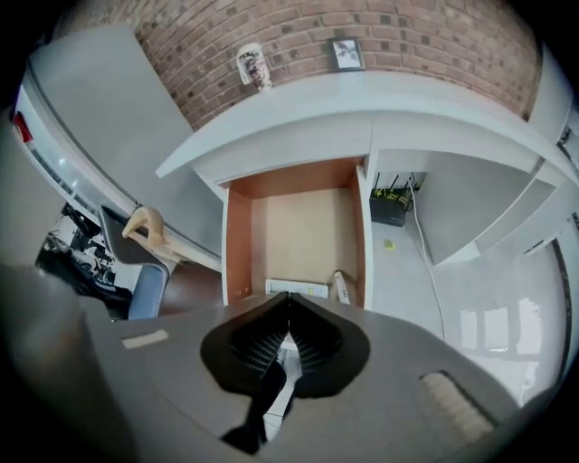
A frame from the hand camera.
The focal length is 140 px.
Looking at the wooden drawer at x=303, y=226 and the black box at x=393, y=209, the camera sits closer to the wooden drawer.
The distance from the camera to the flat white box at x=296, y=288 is 30 cm.
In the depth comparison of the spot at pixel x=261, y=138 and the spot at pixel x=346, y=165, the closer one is the spot at pixel x=261, y=138.
